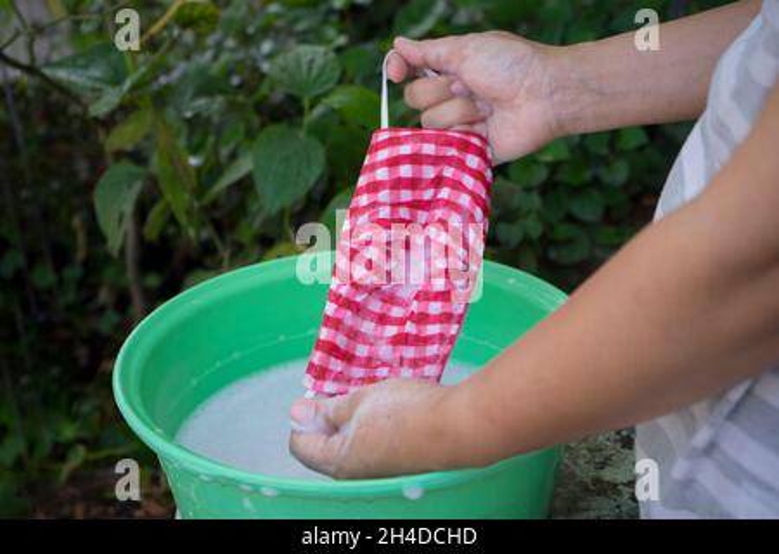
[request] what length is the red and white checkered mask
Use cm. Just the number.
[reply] 17.9
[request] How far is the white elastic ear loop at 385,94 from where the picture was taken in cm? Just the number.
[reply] 109.5
